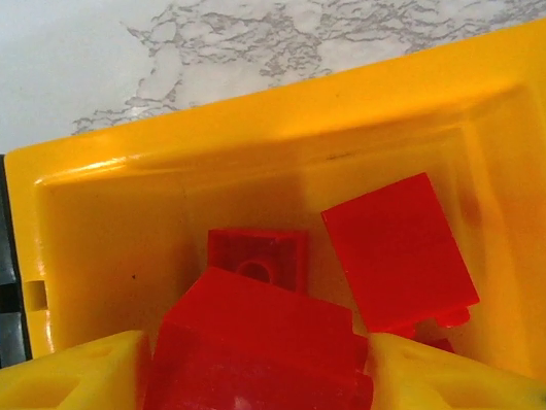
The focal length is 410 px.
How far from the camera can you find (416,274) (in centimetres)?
11.5

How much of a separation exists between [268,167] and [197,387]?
3.34 inches

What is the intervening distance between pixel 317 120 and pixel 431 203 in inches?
2.12

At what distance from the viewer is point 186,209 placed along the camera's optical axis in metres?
0.16

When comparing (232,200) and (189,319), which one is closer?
(189,319)

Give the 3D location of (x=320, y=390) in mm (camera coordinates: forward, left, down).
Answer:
(79, -9, 36)

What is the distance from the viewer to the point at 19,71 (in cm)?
18.7

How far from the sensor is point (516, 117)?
7.5 centimetres

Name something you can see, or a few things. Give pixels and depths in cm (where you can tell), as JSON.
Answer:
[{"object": "yellow bin", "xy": [265, 152]}, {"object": "red lego", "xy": [254, 369], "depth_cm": 8.1}]

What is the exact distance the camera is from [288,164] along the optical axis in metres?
0.15

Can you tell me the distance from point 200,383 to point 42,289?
0.141ft

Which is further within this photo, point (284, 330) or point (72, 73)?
point (72, 73)

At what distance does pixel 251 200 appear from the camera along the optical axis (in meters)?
0.16

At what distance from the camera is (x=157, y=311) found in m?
0.13

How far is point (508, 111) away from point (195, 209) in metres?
0.11

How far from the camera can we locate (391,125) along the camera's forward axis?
0.290ft

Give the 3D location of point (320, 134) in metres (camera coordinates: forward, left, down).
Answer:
(0.081, -0.010, -0.014)

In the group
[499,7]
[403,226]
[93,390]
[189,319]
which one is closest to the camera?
[93,390]
